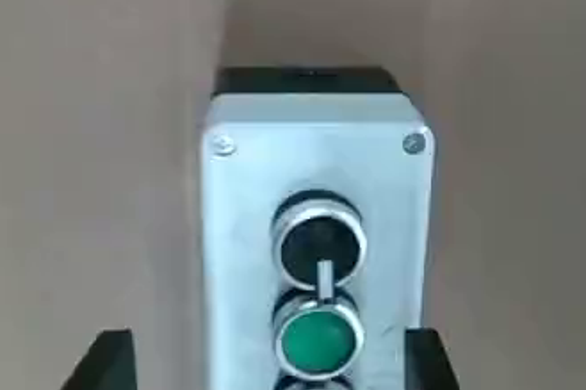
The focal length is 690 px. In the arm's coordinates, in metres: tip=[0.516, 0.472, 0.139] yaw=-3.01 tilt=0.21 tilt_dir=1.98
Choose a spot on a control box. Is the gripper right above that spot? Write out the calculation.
Control box: pixel (316, 157)
Spot straight below the gripper: (273, 243)
Offset right in the image ≈ 0.013 m
Offset up in the image ≈ 0.022 m
Image right, in the arm's axes = (cos(yaw), sin(yaw)) = (cos(-3.01), sin(-3.01)) = (-0.991, -0.131)
Image up, in the arm's axes = (-sin(yaw), cos(yaw)) = (0.131, -0.991)
Move = offset right × image right + offset up × image up = 0.013 × (-0.991, -0.131) + 0.022 × (0.131, -0.991) = (-0.010, -0.024) m
Goal = tip + move = (0.516, 0.472) + (-0.010, -0.024) = (0.506, 0.448) m
Distance to move = √((-0.010)² + (-0.024)²) = 0.026 m
Lined up (within 0.02 m)? 0.026 ≥ 0.02, so no
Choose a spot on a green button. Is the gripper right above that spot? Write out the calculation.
Green button: pixel (319, 341)
Spot straight below the gripper: (273, 243)
Offset right in the image ≈ 0.014 m
Offset up in the image ≈ -0.034 m
Image right, in the arm's axes = (cos(yaw), sin(yaw)) = (cos(-3.01), sin(-3.01)) = (-0.991, -0.131)
Image up, in the arm's axes = (-sin(yaw), cos(yaw)) = (0.131, -0.991)
Move = offset right × image right + offset up × image up = 0.014 × (-0.991, -0.131) + (-0.034) × (0.131, -0.991) = (-0.018, 0.032) m
Goal = tip + move = (0.516, 0.472) + (-0.018, 0.032) = (0.498, 0.504) m
Distance to move = √((-0.018)² + 0.032²) = 0.037 m
Lined up (within 0.02 m)? 0.037 ≥ 0.02, so no
